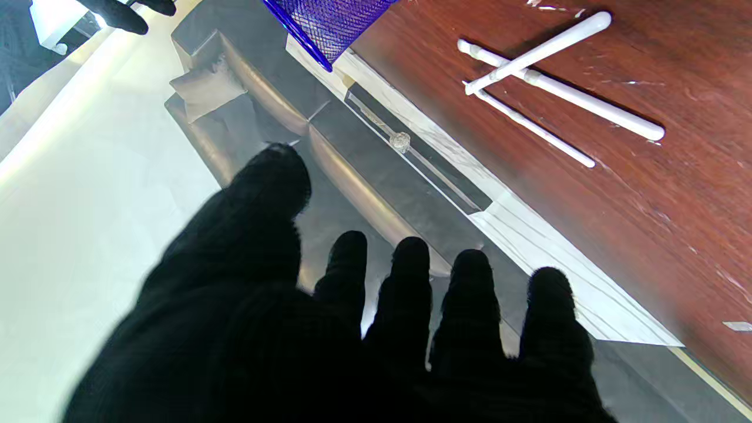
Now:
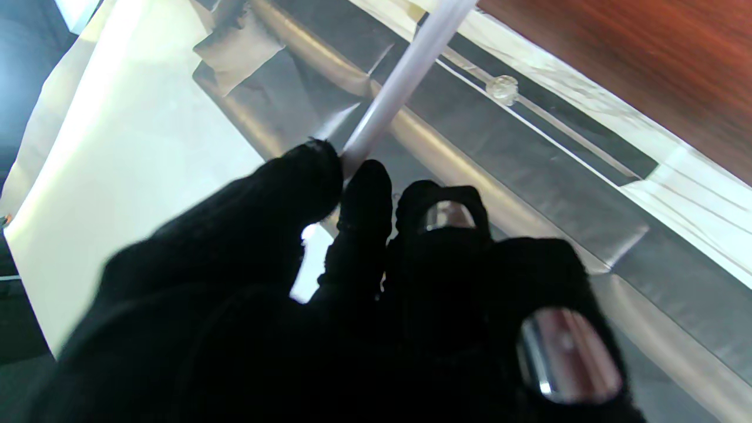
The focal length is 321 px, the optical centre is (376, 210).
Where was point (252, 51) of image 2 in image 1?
[220, 91]
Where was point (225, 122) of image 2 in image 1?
[188, 143]
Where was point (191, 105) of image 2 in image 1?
[160, 126]
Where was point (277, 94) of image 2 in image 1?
[235, 126]
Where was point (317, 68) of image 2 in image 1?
[270, 111]
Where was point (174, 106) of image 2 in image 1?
[144, 125]
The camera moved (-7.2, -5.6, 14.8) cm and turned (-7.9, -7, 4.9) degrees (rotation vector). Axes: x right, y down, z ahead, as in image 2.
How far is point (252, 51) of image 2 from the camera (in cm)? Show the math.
Match in image 1: (220, 91)
Lens distortion: small
Without the rotation = (220, 91) rotated by (7.9, 7, -4.9) degrees = (247, 58)
Parallax in y = 58 − 51 = 7 px, too small to triangulate
Estimated depth ≈ 61.3 cm
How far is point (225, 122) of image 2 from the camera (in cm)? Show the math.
Match in image 1: (188, 143)
Lens distortion: small
Without the rotation = (188, 143) rotated by (7.9, 7, -4.9) degrees = (225, 115)
Parallax in y = 115 − 122 = -7 px, too small to triangulate
Estimated depth ≈ 60.3 cm
